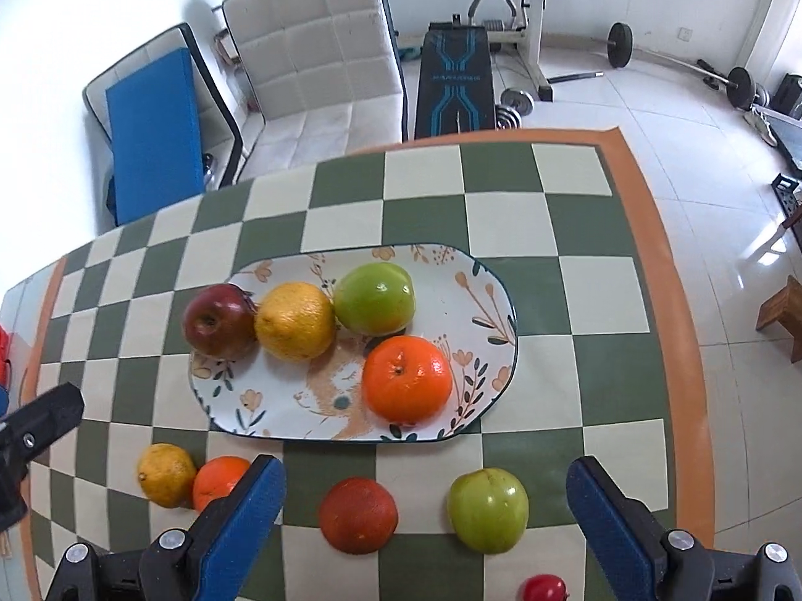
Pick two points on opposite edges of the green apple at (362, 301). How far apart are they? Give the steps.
True size ~ 5.9 cm
Edge pixels: (334, 309), (414, 289)
Apparent size = sqrt((414 - 334)**2 + (309 - 289)**2) = 82 px
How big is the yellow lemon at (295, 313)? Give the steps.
True size ~ 5.9 cm
Edge pixels: (295, 281), (295, 363)
Apparent size = 363 - 281 = 82 px
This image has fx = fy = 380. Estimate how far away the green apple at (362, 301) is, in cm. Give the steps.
Depth = focal length * true size / apparent size = 380 * 5.9 / 82 = 27.3 cm
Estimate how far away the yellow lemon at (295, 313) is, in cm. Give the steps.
Depth = focal length * true size / apparent size = 380 * 5.9 / 82 = 27.3 cm
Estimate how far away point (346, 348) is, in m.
0.303
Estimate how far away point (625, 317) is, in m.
0.294
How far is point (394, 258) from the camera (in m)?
0.306
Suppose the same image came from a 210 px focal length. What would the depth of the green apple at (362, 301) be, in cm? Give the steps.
Depth = focal length * true size / apparent size = 210 * 5.9 / 82 = 15.1 cm
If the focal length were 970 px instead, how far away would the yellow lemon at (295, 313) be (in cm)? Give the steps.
Depth = focal length * true size / apparent size = 970 * 5.9 / 82 = 69.8 cm
